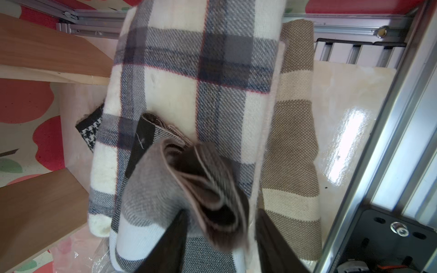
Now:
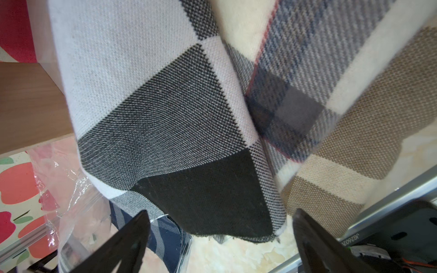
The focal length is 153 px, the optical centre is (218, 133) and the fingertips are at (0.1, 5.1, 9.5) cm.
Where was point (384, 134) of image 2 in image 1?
[295, 163]
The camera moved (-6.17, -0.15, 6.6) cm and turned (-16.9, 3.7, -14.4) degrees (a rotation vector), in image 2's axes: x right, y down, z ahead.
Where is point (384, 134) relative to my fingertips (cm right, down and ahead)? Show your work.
In image 1: (295, 163)
Lens distortion: small
Without the rotation = (295, 163) rotated by (16.9, -3.7, 14.4) degrees = (277, 134)
Shift in x = 277 − 384 = -107 px
Pixels from centre = 277 − 218 = 59 px
Depth = (focal length × move right − pixels from centre × move ahead) ÷ shift = (153 × (-6.17) − 59 × 6.6) ÷ (-107) = (-944.01 − 389.4) ÷ (-107) = -1333.41 ÷ (-107) = 12.5 cm
Right of the camera = (x − centre x) × depth ÷ focal length = (384 − 218) × 12.5 ÷ 153 = 13.6 cm
Down from the camera = (y − centre y) × depth ÷ focal length = (134 − 133) × 12.5 ÷ 153 = 0.1 cm
From the fingertips = (right, down, depth) − fingertips = (13.6, 0.1, 12.5) − (0.1, 5.1, 9.5) = (13.5, -5.0, 3.0) cm
If I closed now, would that point be between the fingertips? no
